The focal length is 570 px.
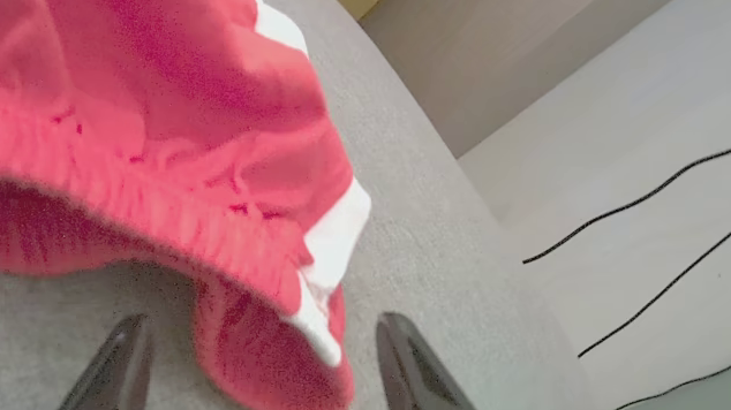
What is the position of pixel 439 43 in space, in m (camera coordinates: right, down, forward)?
(0.092, -0.207, 0.798)

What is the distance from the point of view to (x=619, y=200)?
3.116 feet

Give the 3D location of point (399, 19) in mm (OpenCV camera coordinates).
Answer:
(41, -246, 814)

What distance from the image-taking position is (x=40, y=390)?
96mm

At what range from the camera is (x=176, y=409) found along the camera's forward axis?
4.72 inches

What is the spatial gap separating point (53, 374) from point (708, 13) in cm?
88.5

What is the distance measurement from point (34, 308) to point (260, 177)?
57 mm

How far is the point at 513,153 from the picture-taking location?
0.99 metres

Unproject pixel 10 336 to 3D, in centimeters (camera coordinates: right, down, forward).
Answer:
(-6.7, 2.4, 9.5)

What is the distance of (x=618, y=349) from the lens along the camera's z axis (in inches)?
36.42

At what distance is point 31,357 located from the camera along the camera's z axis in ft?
0.32

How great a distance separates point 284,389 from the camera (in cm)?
13.0

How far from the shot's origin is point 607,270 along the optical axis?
941 mm

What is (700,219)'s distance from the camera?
0.86m
